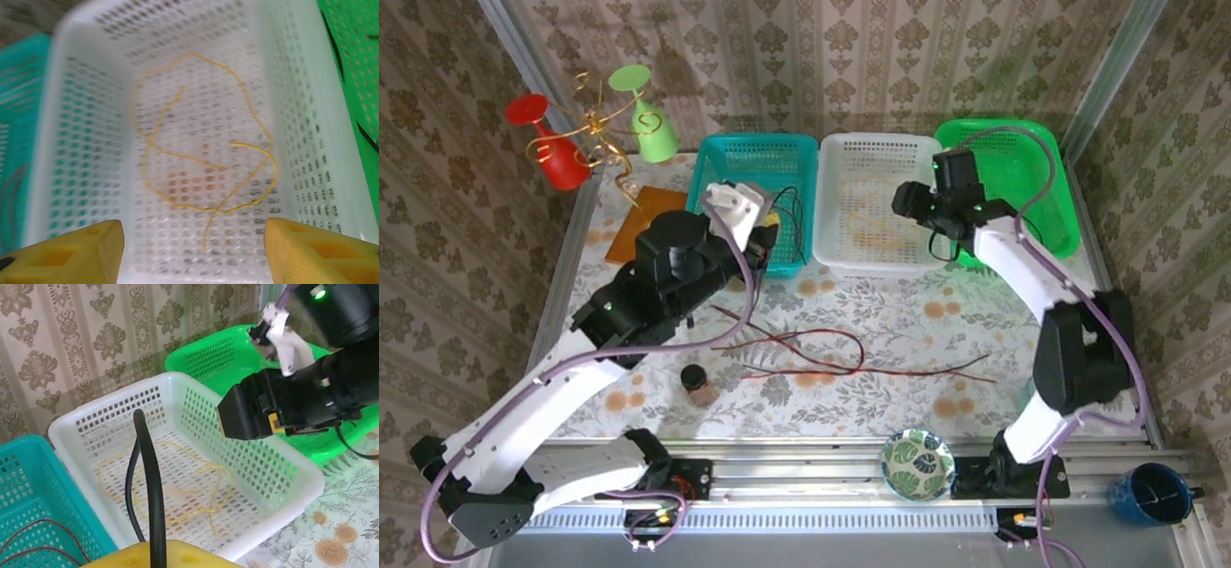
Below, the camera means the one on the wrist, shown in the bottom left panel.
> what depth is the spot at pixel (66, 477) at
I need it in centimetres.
~47.1 cm
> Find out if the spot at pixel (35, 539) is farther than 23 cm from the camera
Yes
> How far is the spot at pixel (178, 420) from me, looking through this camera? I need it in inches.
~26.8 in
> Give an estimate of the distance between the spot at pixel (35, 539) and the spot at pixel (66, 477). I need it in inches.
~4.9 in
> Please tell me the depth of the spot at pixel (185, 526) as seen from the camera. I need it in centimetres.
~52.7 cm
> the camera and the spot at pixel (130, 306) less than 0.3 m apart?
No
